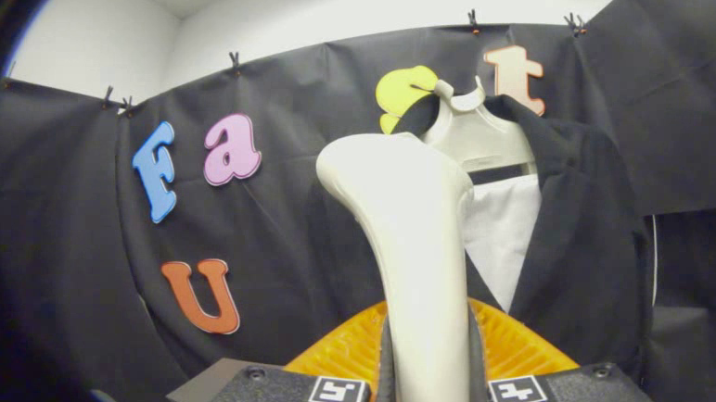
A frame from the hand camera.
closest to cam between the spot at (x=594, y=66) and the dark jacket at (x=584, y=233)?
the dark jacket at (x=584, y=233)
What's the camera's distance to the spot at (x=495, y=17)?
77.7 cm
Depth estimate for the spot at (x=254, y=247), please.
83.0 cm
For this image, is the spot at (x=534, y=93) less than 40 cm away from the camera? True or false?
false
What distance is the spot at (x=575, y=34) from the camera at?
67.6 cm
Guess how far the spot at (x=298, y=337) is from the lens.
79.8 cm
